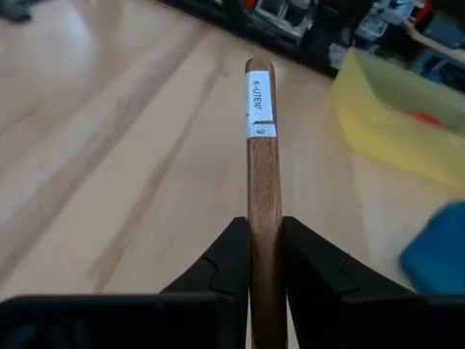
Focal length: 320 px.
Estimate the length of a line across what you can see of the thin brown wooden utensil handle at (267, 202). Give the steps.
Actual size ≈ 1.1 cm
Opposite edges: (248, 204), (280, 202)
Size in pixels = √((280 − 248)² + (204 − 202)²) = 32 px
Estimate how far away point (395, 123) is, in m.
0.36
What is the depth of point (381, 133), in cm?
37.6
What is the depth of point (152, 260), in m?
0.21
